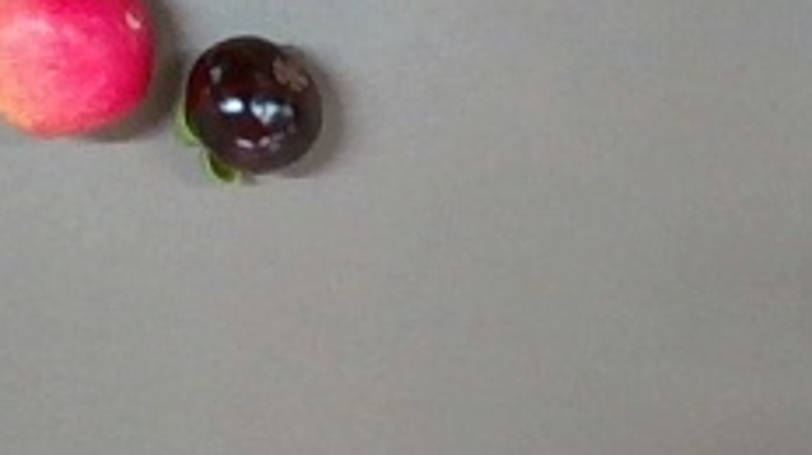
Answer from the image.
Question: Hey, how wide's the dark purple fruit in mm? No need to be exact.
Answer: 59 millimetres

